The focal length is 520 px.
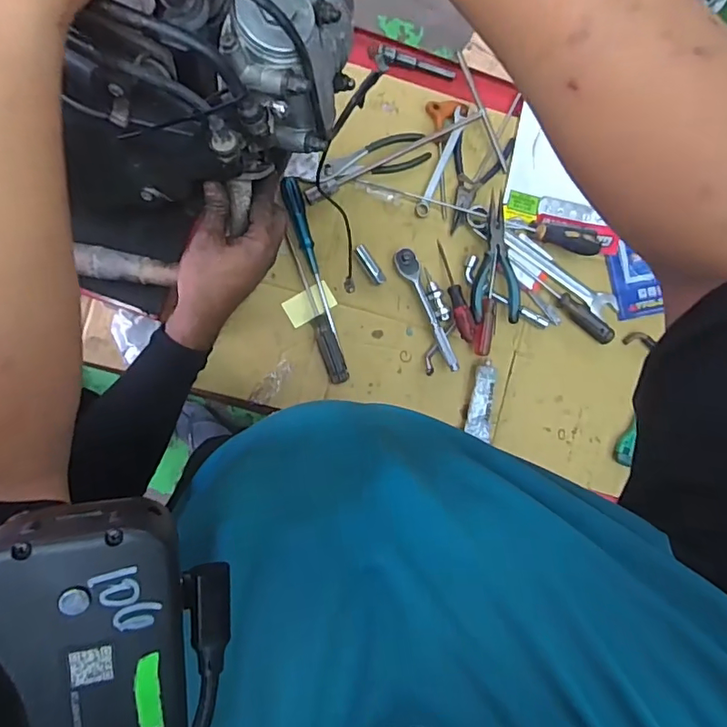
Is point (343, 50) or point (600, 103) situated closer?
point (600, 103)

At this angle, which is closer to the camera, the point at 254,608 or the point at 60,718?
the point at 60,718

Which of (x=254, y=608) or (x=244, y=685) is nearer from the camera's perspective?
(x=244, y=685)

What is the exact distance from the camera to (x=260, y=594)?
0.798ft

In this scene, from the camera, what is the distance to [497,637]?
0.693ft

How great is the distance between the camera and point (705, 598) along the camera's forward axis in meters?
0.204

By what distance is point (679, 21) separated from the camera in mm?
222

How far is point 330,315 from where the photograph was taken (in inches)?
30.10

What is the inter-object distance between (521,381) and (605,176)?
1.876 feet

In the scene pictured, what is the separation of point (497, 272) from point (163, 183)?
1.647 feet

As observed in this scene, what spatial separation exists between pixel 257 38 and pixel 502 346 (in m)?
0.568

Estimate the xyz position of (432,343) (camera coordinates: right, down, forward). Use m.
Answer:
(0.105, -0.031, 0.785)

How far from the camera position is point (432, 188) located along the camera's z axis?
2.585ft

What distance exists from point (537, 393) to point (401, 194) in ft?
1.219

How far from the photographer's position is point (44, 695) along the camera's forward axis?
130mm

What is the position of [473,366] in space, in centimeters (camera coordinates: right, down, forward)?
(16.8, 0.5, 79.0)

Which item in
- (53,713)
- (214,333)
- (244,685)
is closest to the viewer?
(53,713)

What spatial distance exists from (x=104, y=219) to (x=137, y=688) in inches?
19.92

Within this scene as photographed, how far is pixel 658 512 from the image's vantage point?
0.251 metres

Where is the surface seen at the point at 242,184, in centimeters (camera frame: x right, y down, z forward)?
(-11.2, -16.5, 47.6)

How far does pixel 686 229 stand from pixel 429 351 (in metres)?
0.548

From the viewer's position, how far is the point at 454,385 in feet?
2.581

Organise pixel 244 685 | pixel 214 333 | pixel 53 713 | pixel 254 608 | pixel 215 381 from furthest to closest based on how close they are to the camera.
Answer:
pixel 215 381 → pixel 214 333 → pixel 254 608 → pixel 244 685 → pixel 53 713
